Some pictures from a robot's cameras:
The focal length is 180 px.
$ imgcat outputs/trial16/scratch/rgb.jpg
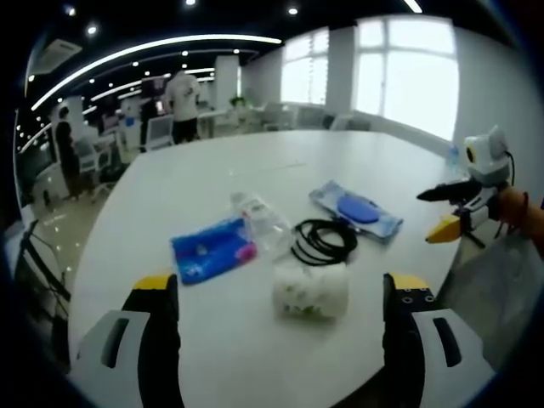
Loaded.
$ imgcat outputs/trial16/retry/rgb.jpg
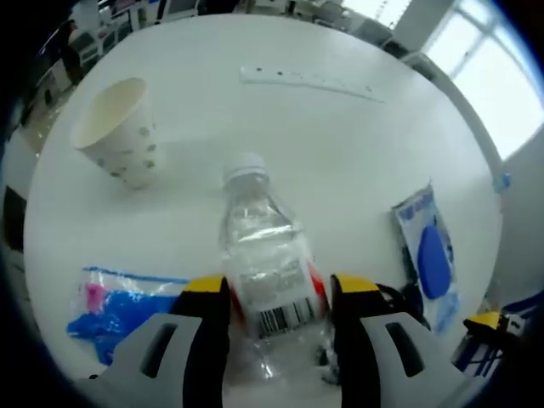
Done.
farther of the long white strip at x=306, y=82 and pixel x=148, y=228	The long white strip at x=306, y=82
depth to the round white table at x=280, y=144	17.9 cm
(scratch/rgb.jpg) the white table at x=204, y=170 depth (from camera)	57.9 cm
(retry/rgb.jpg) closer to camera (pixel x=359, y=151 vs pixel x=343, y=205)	Pixel x=343, y=205
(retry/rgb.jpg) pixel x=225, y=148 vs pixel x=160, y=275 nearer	Pixel x=160, y=275
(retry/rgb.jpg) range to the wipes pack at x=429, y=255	15.9 cm
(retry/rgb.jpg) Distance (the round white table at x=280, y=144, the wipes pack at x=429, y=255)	22.7 cm
